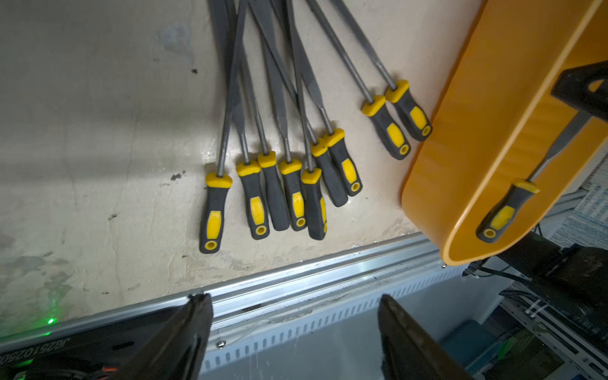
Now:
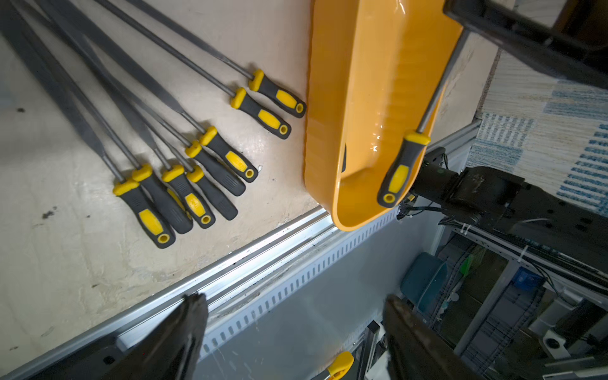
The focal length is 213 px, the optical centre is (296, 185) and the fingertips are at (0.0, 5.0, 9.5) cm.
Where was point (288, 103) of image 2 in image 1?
[419, 123]
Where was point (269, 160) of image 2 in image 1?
[370, 177]
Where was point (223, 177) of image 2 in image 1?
[333, 183]
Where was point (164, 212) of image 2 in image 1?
[272, 204]
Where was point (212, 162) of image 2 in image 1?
[330, 166]
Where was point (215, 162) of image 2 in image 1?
[332, 166]
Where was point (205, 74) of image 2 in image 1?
[355, 73]
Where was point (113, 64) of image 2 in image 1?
[282, 44]
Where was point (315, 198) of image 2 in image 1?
[416, 222]
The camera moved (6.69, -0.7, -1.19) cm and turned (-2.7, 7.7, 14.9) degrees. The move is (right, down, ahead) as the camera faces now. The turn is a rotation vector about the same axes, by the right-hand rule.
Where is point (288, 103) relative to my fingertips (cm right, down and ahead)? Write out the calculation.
Match in image 1: (419, 123)
Lens distortion: small
Without the rotation = (419, 123) rotated by (2.7, -7.7, -14.9) degrees = (365, 91)
Parallax in x = 365 - 288 = 77 px
Pixels from centre = 365 - 296 = 69 px
Depth = (focal length · move right - pixels from centre · move ahead) / parallax = (213 · 6.69 - 69 · (-1.19)) / 77 = (1424.97 - (-82.11)) / 77 = 1507.08 / 77 = 19.6 cm
Right of the camera ≈ -0.7 cm
Down from the camera ≈ -7.0 cm
Offset = (right, down, depth) - fingertips = (-0.7, -7.0, 19.6) - (0.0, 5.0, 9.5) = (-0.7, -12.0, 10.1) cm
Between the fingers? no
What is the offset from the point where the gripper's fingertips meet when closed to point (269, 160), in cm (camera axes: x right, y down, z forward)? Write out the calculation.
Match in image 1: (370, 177)
Lens distortion: small
Without the rotation = (370, 177) rotated by (2.7, -7.7, -14.9) degrees = (334, 153)
Parallax in x = 334 - 269 = 65 px
Pixels from centre = 334 - 296 = 38 px
Depth = (focal length · move right - pixels from centre · move ahead) / parallax = (213 · 6.69 - 38 · (-1.19)) / 65 = (1424.97 - (-45.22)) / 65 = 1470.19 / 65 = 22.6 cm
Right of the camera ≈ -2.8 cm
Down from the camera ≈ -2.4 cm
Offset = (right, down, depth) - fingertips = (-2.8, -2.4, 22.6) - (0.0, 5.0, 9.5) = (-2.8, -7.4, 13.1) cm
Between the fingers? no
